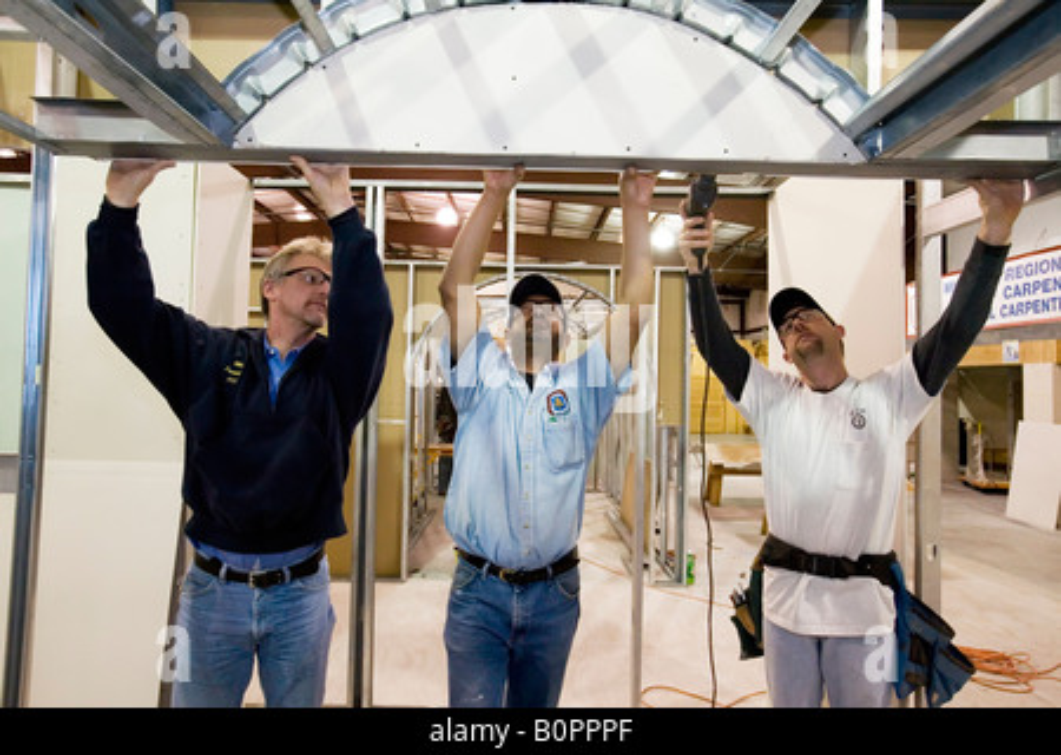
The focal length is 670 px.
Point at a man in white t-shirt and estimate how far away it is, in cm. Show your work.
Position in the image: (838, 461)
Opposite edges: (800, 706), (974, 182)
Apparent size = sqrt((974 - 800)^2 + (706 - 182)^2) = 552 px
Actual size: about 141.4 cm
Distance from the camera = focal length * actual size / apparent size = 670 * 141.4 / 552 = 171.6 cm
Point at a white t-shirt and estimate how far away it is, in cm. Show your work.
Position in the image: (833, 487)
Opposite edges: (826, 635), (847, 378)
Apparent size = sqrt((847 - 826)^2 + (635 - 378)^2) = 258 px
Actual size: about 66.7 cm
Distance from the camera = focal length * actual size / apparent size = 670 * 66.7 / 258 = 173.2 cm
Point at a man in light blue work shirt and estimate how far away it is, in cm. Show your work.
Position in the image: (524, 456)
Opposite edges: (496, 706), (519, 168)
Apparent size = sqrt((519 - 496)^2 + (706 - 168)^2) = 538 px
Actual size: about 135.9 cm
Distance from the camera = focal length * actual size / apparent size = 670 * 135.9 / 538 = 169.2 cm
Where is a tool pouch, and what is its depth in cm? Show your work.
Position in the image: (925, 650)
Opposite edges: (892, 565), (946, 701)
Apparent size = sqrt((946 - 892)^2 + (701 - 565)^2) = 146 px
Actual size: about 39.3 cm
Distance from the camera = focal length * actual size / apparent size = 670 * 39.3 / 146 = 180.3 cm
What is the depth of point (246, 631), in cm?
154.3
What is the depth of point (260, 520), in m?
1.532
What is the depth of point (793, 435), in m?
1.764
